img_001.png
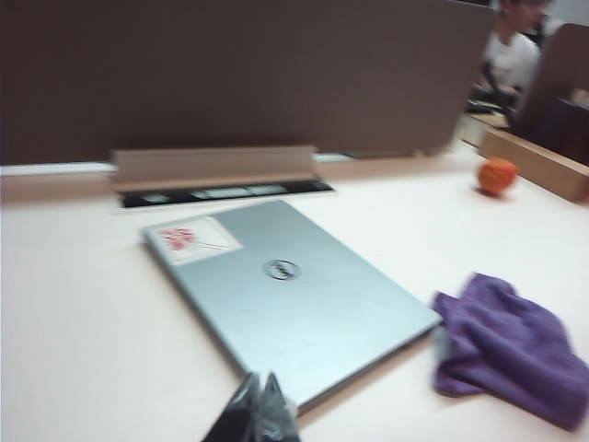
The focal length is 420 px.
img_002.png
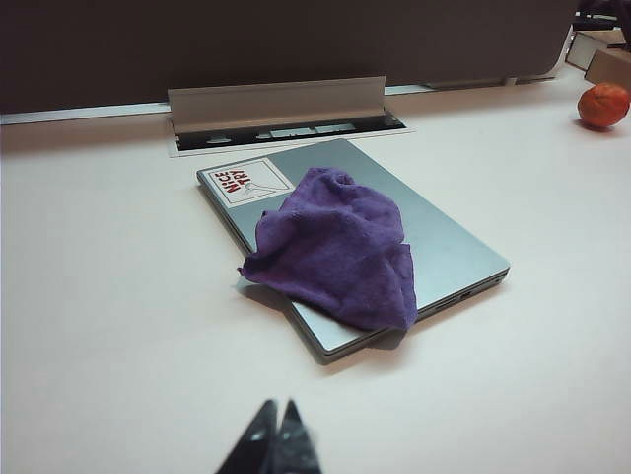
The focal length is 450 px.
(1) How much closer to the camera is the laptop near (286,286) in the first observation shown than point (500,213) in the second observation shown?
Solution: 0.090 metres
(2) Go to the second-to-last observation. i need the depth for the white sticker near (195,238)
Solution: 0.550 metres
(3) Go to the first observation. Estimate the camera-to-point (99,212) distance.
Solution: 0.613 metres
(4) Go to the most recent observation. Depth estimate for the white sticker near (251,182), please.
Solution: 0.564 metres
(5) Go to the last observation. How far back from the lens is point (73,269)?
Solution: 0.451 metres
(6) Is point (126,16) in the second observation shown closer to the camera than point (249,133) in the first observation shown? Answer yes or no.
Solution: Yes
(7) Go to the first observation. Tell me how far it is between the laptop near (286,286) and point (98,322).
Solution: 0.201 metres
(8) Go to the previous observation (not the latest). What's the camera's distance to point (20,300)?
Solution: 0.438 metres
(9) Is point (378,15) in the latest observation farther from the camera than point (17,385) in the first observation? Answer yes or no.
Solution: Yes
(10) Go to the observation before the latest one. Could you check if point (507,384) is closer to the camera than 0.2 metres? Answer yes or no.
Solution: No
